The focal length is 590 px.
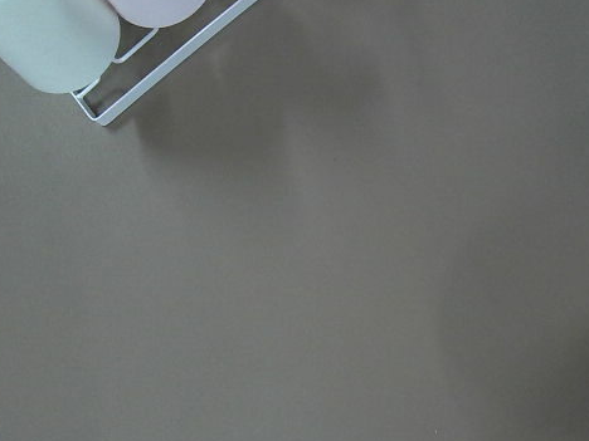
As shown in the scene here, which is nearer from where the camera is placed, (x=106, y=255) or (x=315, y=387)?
(x=315, y=387)

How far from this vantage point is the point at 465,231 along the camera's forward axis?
16.19 inches

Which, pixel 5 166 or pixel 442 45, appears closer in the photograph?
pixel 442 45

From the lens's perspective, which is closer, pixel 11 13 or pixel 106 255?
pixel 11 13

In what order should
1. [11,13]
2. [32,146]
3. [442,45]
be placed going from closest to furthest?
1. [11,13]
2. [442,45]
3. [32,146]

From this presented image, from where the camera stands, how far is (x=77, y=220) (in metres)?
0.470

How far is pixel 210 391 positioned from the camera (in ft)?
1.412

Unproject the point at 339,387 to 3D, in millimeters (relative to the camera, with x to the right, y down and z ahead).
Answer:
(32, 120, 413)

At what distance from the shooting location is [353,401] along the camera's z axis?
1.343 ft

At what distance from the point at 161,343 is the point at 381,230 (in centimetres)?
18.6

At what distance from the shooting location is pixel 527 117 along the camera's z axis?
414 mm

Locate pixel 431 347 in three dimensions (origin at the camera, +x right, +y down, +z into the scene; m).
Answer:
(0.096, 0.090, 0.404)

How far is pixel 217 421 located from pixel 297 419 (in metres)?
0.060

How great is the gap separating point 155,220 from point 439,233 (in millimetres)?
216

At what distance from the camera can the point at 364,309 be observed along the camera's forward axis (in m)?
0.417

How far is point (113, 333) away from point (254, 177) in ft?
0.527

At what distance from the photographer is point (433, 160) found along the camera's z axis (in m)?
0.423

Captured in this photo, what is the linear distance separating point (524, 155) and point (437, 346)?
0.489 feet

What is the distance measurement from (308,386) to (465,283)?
13.4 centimetres

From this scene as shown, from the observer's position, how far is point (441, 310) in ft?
1.334

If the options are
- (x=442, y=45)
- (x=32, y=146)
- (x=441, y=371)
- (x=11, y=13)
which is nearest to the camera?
(x=11, y=13)

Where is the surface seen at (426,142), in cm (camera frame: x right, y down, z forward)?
(9.6, -5.7, 42.6)

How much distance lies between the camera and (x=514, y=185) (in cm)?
40.9
